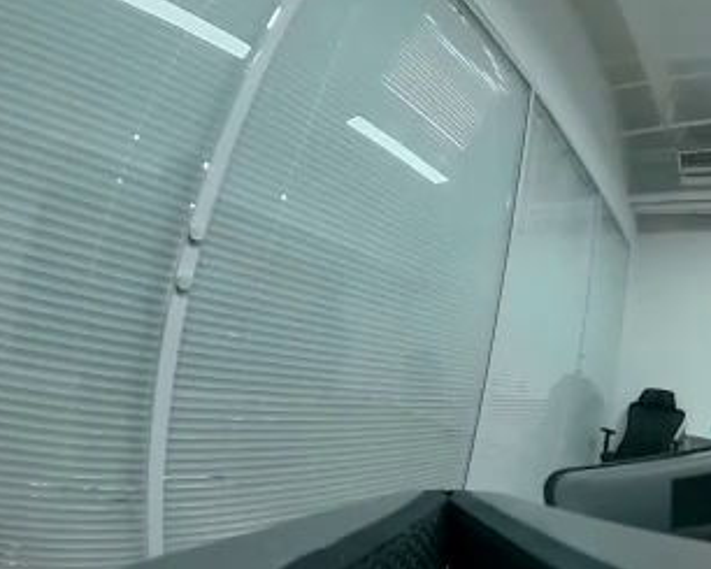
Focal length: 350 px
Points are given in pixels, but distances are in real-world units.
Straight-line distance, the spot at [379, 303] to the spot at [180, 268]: 55.1 centimeters.
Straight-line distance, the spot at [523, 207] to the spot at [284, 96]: 118.6 centimeters.
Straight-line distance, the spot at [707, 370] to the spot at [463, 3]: 371.2 centimeters.
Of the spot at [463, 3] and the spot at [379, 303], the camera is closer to the spot at [379, 303].
